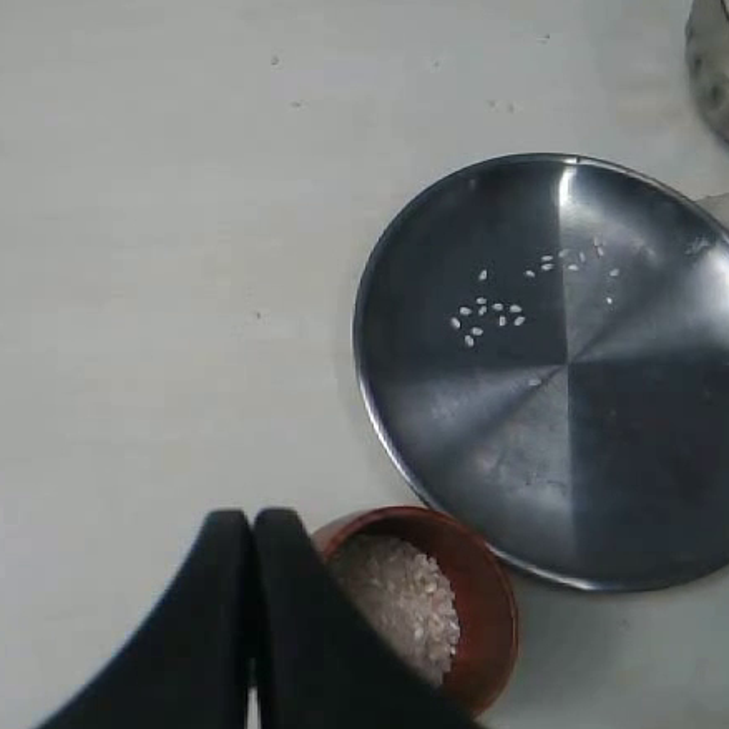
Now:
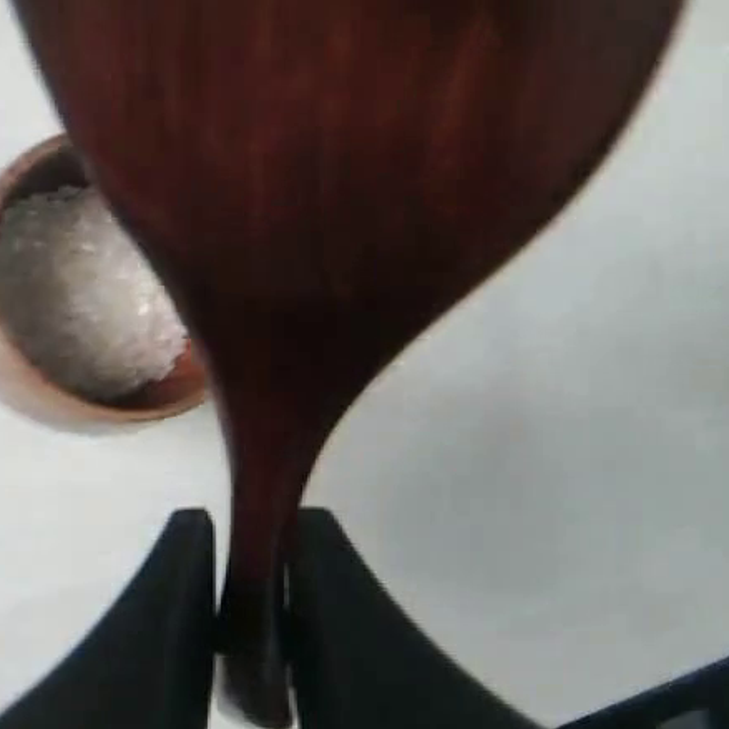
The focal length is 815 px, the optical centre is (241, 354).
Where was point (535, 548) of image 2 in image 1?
out of view
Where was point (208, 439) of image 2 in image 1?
out of view
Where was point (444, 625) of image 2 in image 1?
out of view
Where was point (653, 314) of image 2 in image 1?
out of view
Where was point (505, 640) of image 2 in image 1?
out of view
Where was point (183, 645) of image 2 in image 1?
on the gripper
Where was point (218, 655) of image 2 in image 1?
on the gripper
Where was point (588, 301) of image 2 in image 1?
out of view
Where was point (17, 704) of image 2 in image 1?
on the gripper
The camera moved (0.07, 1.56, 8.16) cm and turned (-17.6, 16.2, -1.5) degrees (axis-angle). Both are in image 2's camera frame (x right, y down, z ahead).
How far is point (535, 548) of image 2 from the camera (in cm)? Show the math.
Match in image 1: out of view, so can't triangulate
Depth ≈ 31.8 cm
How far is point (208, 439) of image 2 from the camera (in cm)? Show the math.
Match in image 1: out of view, so can't triangulate
Depth ≈ 27.2 cm
